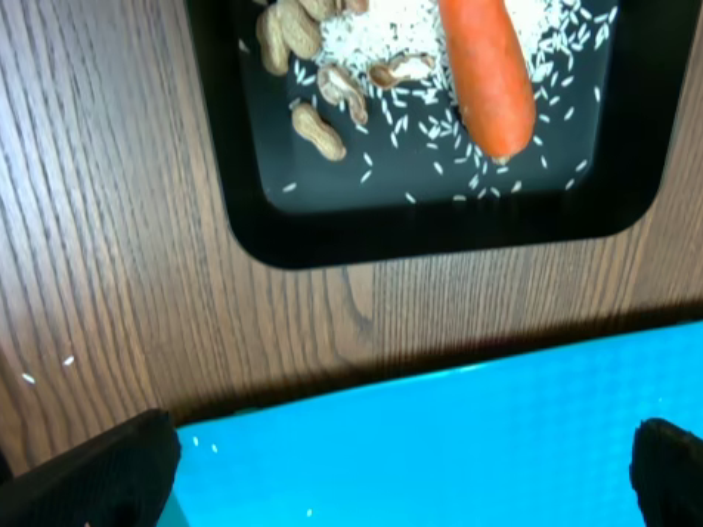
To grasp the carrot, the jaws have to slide right.
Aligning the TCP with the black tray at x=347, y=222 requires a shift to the left.
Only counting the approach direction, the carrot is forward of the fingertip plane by 0.132 m.
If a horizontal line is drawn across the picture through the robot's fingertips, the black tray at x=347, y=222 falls above it.
